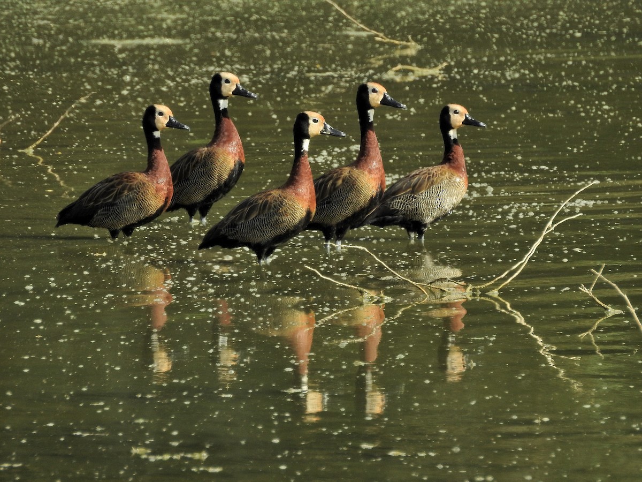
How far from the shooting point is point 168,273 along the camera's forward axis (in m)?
17.8

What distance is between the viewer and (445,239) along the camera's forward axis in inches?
762

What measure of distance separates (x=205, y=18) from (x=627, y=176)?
32.5m

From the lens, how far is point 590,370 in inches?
508

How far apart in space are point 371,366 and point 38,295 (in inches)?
162

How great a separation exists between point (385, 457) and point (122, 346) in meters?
3.84

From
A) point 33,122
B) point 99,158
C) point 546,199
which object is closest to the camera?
point 546,199

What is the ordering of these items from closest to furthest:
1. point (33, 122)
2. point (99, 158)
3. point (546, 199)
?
1. point (546, 199)
2. point (99, 158)
3. point (33, 122)

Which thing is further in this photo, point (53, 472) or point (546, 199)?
point (546, 199)

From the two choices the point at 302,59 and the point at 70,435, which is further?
the point at 302,59

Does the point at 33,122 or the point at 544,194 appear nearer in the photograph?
the point at 544,194

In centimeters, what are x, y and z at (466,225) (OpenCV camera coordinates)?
(126, -13, 2006)

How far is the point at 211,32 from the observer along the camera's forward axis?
162 ft

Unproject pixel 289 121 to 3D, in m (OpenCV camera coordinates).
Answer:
(-0.42, -1.56, 30.27)

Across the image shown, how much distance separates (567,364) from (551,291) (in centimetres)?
286

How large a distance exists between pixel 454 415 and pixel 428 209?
284 inches

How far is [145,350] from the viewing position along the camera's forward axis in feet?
46.4

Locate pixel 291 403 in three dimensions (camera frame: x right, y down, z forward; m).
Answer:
(-0.15, 0.86, 12.22)

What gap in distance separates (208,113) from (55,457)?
67.8ft

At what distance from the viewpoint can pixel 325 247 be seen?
19.3 metres

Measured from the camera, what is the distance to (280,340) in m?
14.4

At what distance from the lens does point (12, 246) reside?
19.5 m

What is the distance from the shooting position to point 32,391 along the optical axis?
42.0ft
